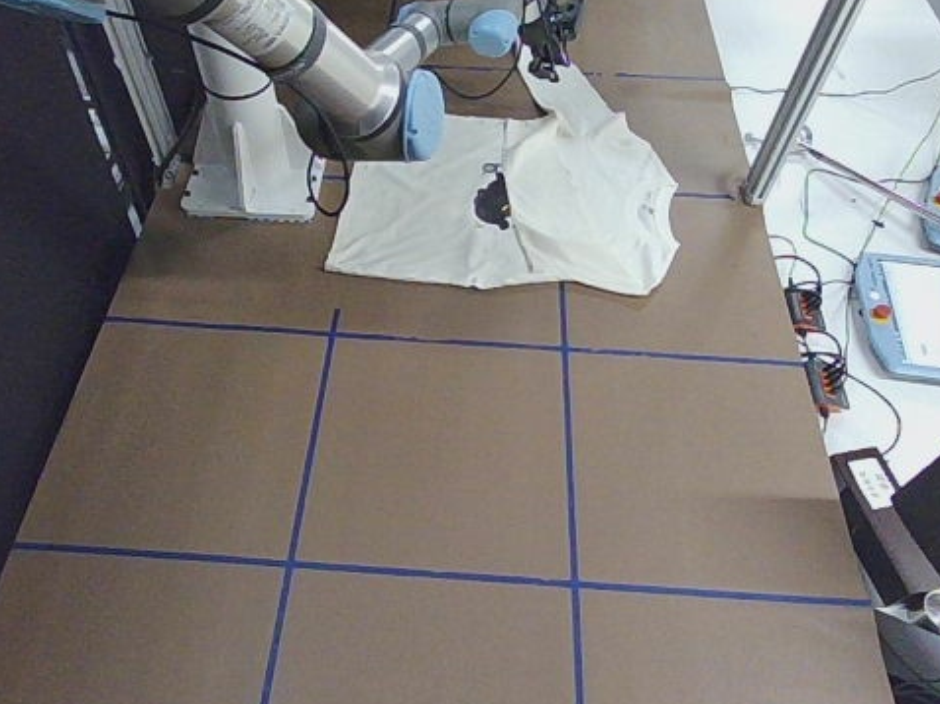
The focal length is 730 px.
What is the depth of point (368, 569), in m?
1.02
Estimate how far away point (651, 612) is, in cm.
98.5
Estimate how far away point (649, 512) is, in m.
1.07
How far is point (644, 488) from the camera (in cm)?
109.0
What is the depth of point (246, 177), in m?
1.39
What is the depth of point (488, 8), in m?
1.21
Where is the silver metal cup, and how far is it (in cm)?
(939, 610), 106.8 cm
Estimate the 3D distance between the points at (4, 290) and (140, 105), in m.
0.47
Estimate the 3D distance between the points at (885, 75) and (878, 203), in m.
0.52
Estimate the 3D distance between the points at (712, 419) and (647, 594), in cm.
31.8
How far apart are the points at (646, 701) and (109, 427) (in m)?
0.88
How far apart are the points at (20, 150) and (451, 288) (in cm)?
70.3
